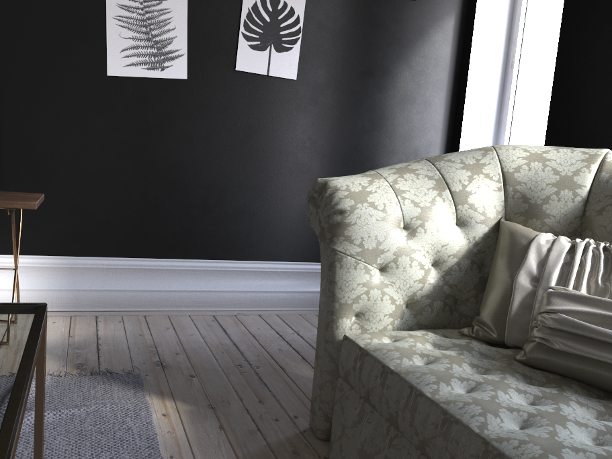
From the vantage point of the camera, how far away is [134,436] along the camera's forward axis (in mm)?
2026

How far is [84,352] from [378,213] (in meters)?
1.64

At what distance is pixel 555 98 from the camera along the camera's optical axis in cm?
342

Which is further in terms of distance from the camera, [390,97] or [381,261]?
[390,97]

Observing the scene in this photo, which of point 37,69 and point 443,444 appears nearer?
point 443,444

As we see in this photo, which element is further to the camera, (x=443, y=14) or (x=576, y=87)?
(x=443, y=14)

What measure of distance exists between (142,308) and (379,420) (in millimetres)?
2282

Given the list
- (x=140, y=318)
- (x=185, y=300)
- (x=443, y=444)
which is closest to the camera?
(x=443, y=444)

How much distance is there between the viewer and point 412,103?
418 centimetres

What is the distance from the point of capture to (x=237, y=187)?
151 inches

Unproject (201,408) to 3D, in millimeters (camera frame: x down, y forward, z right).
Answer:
(707, 2319, -413)

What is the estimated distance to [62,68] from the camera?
338 cm

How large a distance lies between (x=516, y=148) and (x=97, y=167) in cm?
236

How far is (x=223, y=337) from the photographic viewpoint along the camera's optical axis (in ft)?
10.8

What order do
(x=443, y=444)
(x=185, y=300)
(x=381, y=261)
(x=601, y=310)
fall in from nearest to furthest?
(x=443, y=444)
(x=601, y=310)
(x=381, y=261)
(x=185, y=300)

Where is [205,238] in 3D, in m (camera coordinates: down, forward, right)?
(0.06, 3.80, -0.64)

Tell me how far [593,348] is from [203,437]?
130 centimetres

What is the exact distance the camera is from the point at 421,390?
5.14 feet

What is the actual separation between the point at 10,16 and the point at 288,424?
2663 millimetres

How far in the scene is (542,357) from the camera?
1695mm

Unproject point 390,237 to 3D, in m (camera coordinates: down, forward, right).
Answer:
(0.03, 2.13, 0.30)

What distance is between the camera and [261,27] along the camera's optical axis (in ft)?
12.2

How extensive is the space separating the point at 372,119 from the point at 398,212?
2.06 meters
